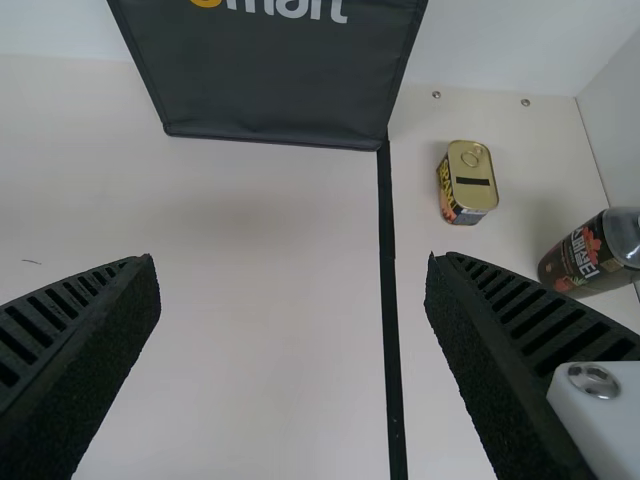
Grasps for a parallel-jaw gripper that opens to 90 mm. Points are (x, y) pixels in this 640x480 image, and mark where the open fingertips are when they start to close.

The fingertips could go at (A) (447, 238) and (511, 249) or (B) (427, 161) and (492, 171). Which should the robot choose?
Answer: B

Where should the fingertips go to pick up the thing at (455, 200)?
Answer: [[433, 173], [493, 213]]

